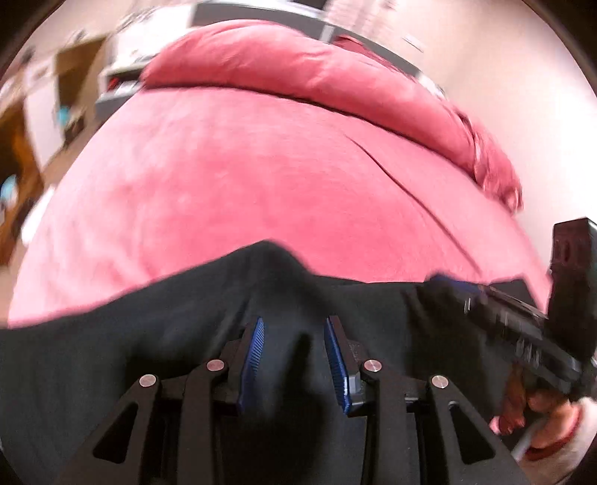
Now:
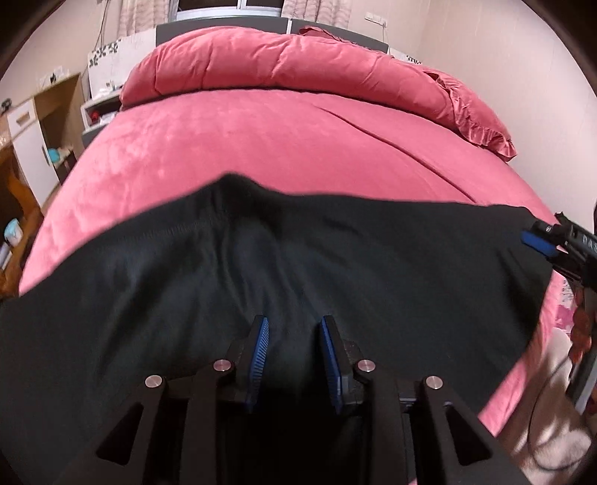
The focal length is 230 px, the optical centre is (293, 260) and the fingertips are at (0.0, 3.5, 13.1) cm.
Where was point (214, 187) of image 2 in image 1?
[248, 251]
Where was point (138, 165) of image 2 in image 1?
[155, 178]
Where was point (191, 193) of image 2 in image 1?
[222, 257]
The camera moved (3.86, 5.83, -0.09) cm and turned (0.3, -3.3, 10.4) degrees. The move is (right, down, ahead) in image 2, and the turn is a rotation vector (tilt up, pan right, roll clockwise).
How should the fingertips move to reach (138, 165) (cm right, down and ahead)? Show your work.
In image 1: (155, 178)
Lens distortion: too large to triangulate
Depth by eye ≈ 22.5 cm
Right of the camera ≈ -19.7 cm
Down from the camera ≈ -12.1 cm
Offset = (right, down, depth) - fingertips = (-19.7, -12.1, 22.5) - (0.0, 3.5, 13.1) = (-19.7, -15.6, 9.4) cm
Between the fingers? no
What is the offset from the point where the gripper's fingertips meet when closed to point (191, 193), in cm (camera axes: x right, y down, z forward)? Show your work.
In image 1: (222, 257)
Lens distortion: too large to triangulate
Depth by eye ≈ 15.7 cm
Right of the camera ≈ -7.7 cm
Down from the camera ≈ -5.1 cm
Offset = (right, down, depth) - fingertips = (-7.7, -5.1, 15.7) - (0.0, 3.5, 13.1) = (-7.7, -8.6, 2.6) cm
Between the fingers? no
